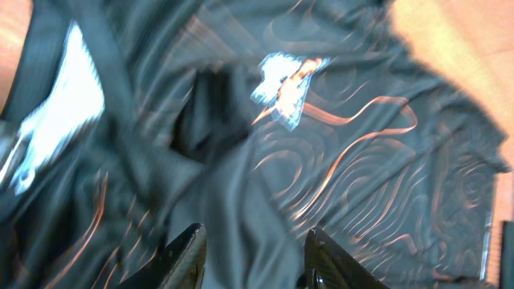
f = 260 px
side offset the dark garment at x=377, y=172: 13.6 cm to the right
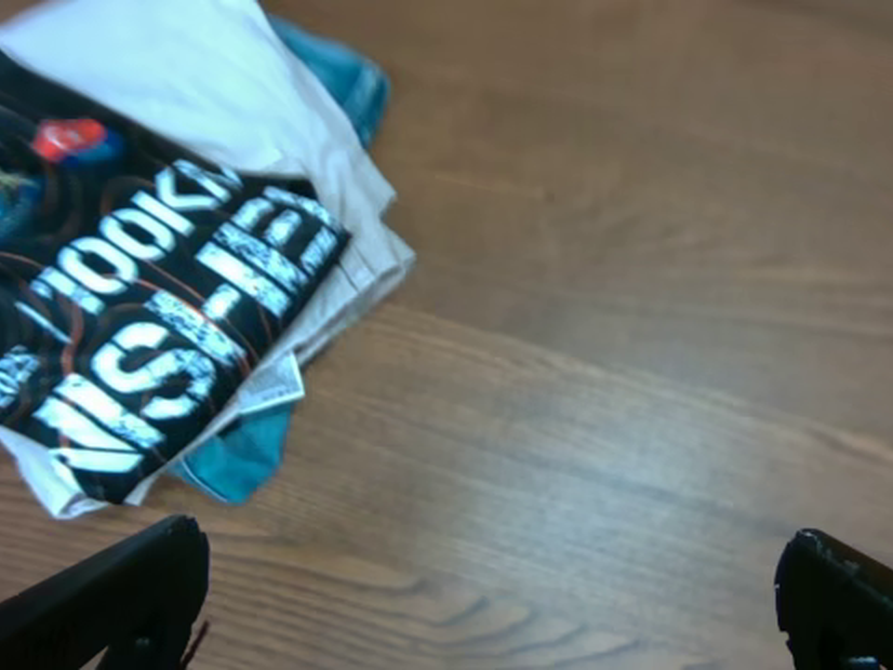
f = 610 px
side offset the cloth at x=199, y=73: 17.6 cm to the left
